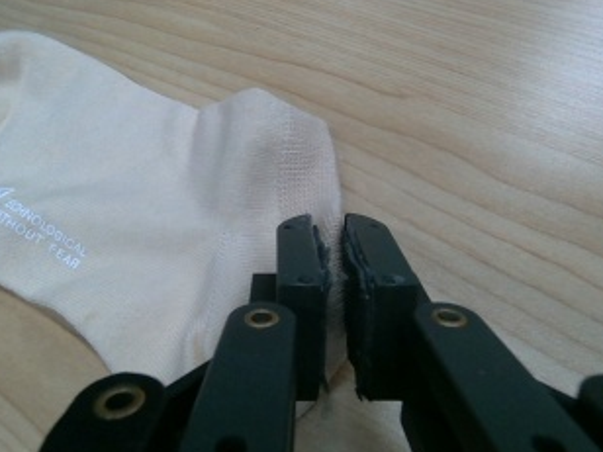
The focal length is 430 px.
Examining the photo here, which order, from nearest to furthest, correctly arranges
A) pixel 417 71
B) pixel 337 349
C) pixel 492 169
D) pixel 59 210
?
pixel 337 349, pixel 59 210, pixel 492 169, pixel 417 71

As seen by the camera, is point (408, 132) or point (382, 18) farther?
point (382, 18)

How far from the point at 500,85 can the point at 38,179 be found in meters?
0.150

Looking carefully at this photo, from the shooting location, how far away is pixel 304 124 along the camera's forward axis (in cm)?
11.2

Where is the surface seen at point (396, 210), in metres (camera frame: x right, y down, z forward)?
(0.028, -0.005, 0.125)

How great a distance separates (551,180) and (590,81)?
47 millimetres

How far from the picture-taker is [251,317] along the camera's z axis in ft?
0.223

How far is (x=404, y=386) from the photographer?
3.00 inches

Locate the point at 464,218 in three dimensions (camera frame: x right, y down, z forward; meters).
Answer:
(0.047, -0.002, 0.122)

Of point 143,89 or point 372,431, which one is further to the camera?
point 143,89

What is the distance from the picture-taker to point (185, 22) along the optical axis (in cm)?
17.2

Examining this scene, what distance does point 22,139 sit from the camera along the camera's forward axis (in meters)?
0.132

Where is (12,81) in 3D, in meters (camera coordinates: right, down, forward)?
(-0.101, -0.051, 0.147)

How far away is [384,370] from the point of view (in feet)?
0.249

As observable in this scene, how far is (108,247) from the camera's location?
0.102 metres

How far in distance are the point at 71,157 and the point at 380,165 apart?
94 millimetres

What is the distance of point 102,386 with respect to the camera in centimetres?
5.5

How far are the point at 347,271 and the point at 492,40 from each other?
0.122 meters

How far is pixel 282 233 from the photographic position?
90mm

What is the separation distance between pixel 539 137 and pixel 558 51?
0.043 metres

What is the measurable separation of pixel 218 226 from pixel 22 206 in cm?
5.5

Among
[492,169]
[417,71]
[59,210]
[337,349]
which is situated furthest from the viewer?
[417,71]

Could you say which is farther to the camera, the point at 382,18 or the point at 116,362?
the point at 382,18
